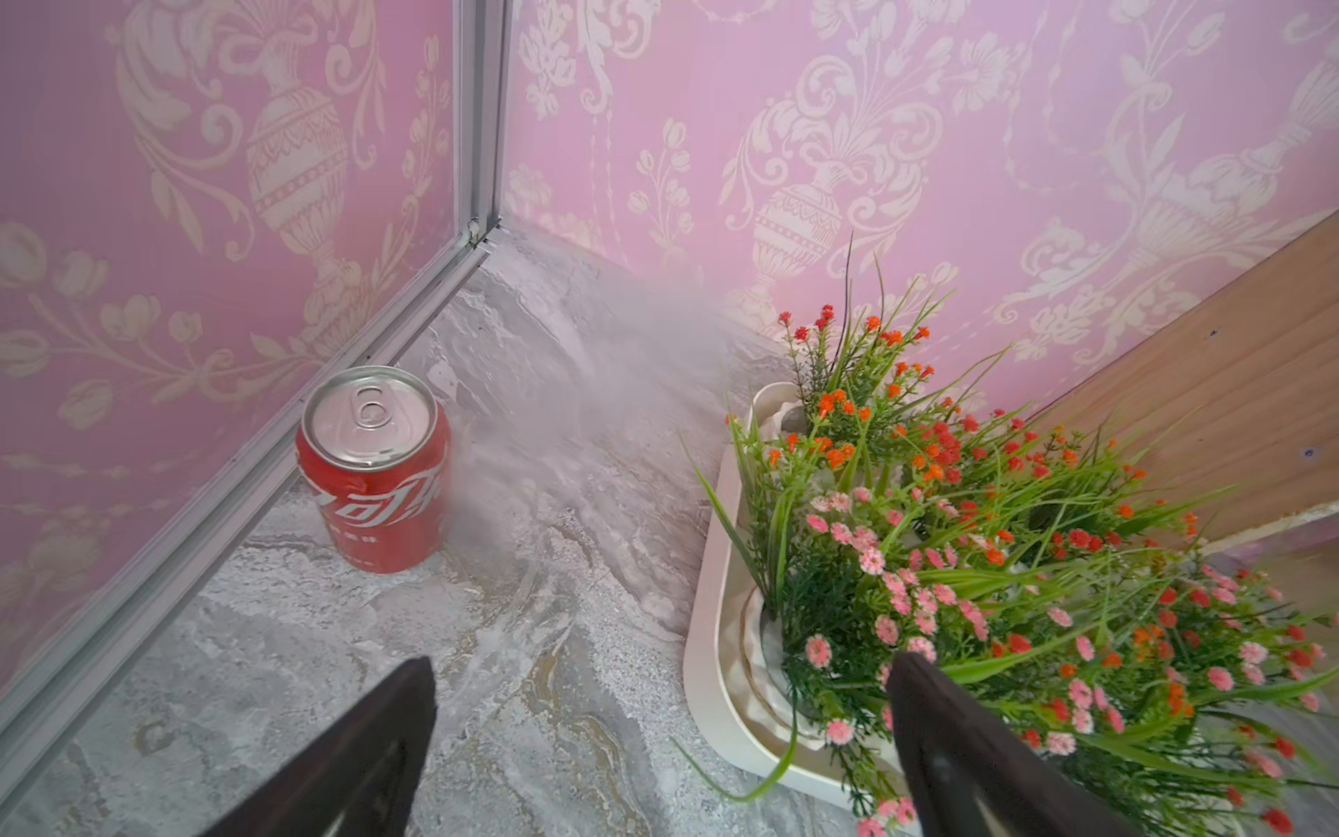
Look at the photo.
Along the viewing direction, how far away is the pink blossoms? ~19.8 cm.
Tell me how far into the scene the red cola can sits, measured from the camera. ~20.4 cm.
